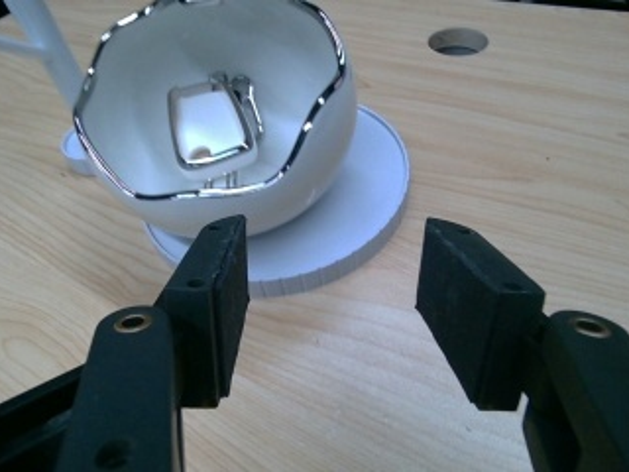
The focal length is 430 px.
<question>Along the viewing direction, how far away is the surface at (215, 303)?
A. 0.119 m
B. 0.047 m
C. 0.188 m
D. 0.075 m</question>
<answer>D.</answer>
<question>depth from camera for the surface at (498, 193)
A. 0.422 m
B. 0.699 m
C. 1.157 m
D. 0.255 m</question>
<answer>D.</answer>
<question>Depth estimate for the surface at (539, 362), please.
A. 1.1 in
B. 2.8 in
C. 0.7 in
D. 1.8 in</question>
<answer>B.</answer>
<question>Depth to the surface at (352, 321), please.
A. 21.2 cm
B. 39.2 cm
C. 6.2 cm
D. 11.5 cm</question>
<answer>A.</answer>
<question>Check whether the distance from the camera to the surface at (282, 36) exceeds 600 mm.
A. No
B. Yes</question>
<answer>A.</answer>
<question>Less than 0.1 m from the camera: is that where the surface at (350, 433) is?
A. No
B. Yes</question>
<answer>A.</answer>
